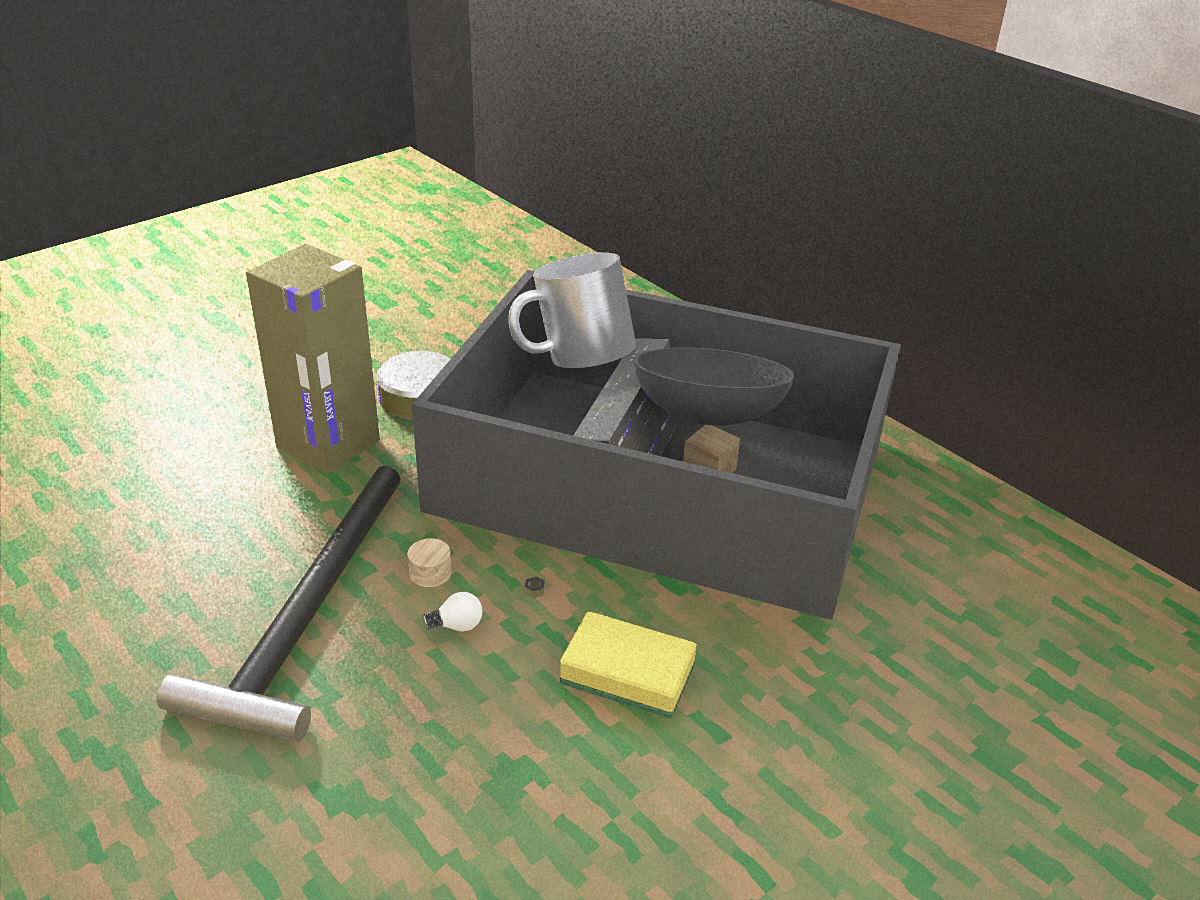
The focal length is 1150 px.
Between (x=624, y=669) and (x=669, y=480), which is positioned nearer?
(x=624, y=669)

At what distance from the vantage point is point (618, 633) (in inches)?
35.53

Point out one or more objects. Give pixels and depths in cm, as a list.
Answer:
- cylinder (429, 562): 96.6 cm
- cube (712, 449): 107.4 cm

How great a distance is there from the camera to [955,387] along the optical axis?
128.3cm

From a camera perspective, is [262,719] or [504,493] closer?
[262,719]

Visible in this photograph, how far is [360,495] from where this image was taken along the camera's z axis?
3.388 feet

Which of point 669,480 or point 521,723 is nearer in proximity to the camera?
point 521,723

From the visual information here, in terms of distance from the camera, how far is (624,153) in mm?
1559

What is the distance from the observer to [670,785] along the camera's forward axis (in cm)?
82.2

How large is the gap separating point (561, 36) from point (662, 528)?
2.876ft

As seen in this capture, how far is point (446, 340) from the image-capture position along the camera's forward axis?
4.231 ft

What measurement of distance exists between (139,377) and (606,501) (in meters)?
0.562

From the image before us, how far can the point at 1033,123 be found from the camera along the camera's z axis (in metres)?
1.092

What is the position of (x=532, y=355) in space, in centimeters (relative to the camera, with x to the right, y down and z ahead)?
(-7.2, -10.1, 122.4)

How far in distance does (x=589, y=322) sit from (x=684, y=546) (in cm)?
23.6

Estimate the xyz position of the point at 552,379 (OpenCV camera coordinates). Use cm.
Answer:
(-5.1, -7.5, 122.8)

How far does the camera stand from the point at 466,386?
3.494ft

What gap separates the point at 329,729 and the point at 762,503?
374mm
